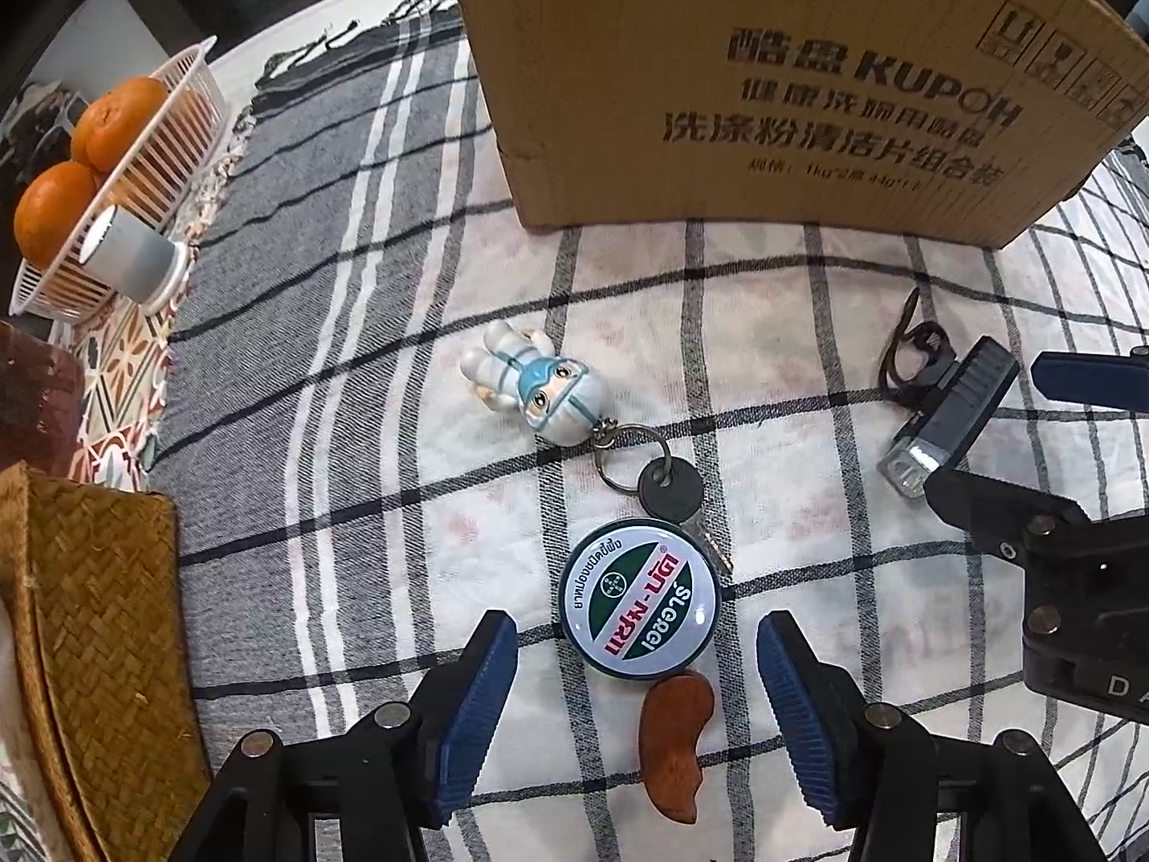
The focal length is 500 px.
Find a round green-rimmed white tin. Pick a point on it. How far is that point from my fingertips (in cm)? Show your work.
Where the fingertips would meet: pixel (635, 624), depth ≈ 13.1 cm
Round green-rimmed white tin: pixel (639, 593), depth ≈ 14.2 cm
Ahead = object depth - fingertip depth = 14.2 - 13.1 = 1.1 cm
Right of the fingertips ≈ 0.1 cm
Down from the fingertips ≈ -0.6 cm
Distance = √(ahead² + right² + down²) = √(1.1² + 0.1² + (-0.6)²) = 1.3 cm
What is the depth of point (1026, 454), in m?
0.17
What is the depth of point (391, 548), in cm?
16.1
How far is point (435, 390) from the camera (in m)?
0.17
